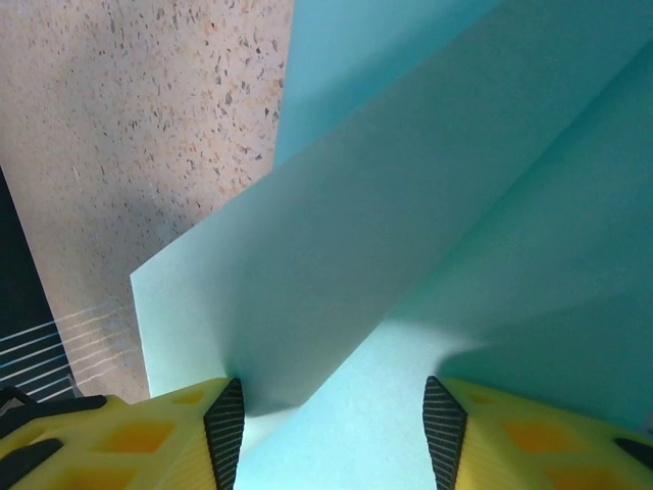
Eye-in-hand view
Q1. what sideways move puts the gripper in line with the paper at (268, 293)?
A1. left: 0.015 m

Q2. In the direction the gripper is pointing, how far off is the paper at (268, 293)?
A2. 0.010 m

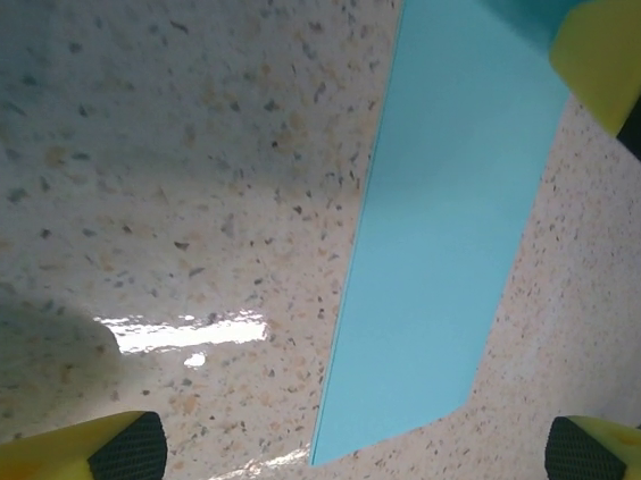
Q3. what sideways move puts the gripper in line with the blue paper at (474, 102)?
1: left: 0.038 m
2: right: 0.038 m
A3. 2

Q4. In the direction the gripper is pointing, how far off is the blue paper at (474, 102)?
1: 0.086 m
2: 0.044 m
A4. 1

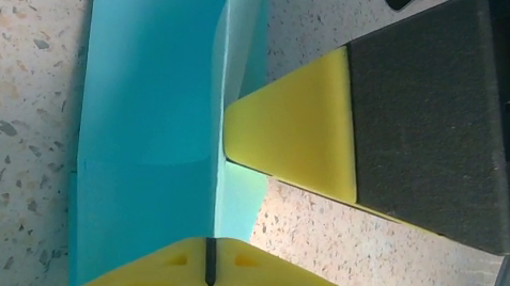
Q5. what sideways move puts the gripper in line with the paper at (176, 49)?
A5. left: 0.014 m

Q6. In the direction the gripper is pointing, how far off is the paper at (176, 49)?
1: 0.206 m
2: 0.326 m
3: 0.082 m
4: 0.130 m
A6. 3

